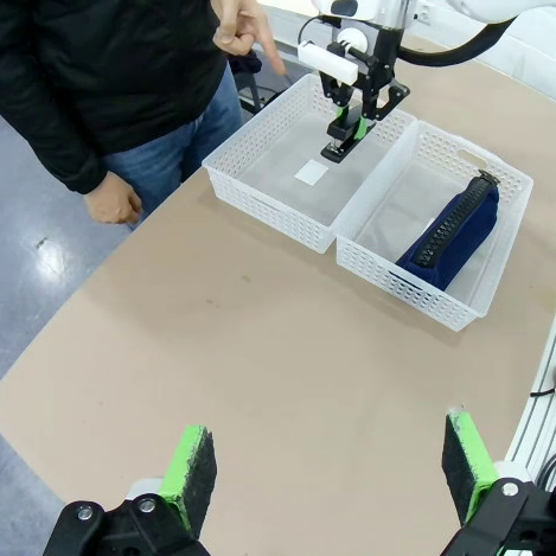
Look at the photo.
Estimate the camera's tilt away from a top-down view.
Approx. 30 deg
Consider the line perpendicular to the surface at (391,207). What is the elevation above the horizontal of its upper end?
Approx. 88 deg
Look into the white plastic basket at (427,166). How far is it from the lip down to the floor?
Approx. 2.8 inches
